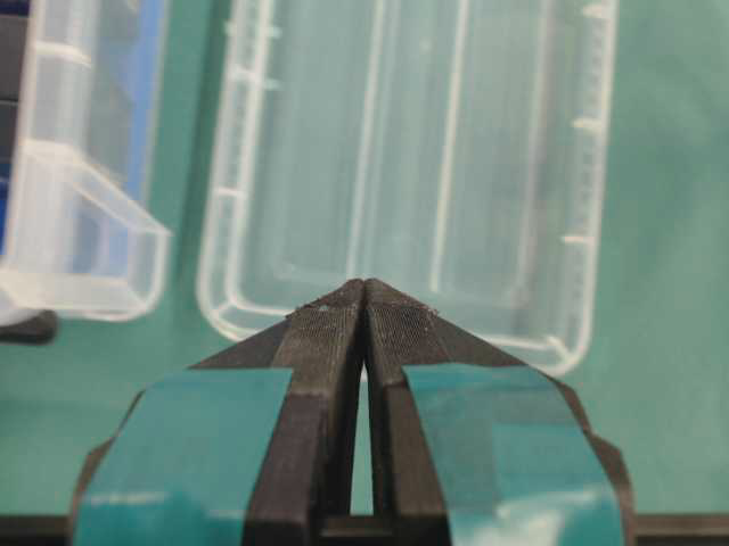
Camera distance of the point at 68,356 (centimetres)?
Somewhere near 37.1 centimetres.
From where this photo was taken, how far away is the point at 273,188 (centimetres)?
38.4 centimetres.
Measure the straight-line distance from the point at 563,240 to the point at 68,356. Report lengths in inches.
I'd say 10.5 inches.
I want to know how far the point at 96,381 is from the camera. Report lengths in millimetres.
I'd say 371 millimetres.
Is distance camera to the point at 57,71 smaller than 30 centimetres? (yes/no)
yes
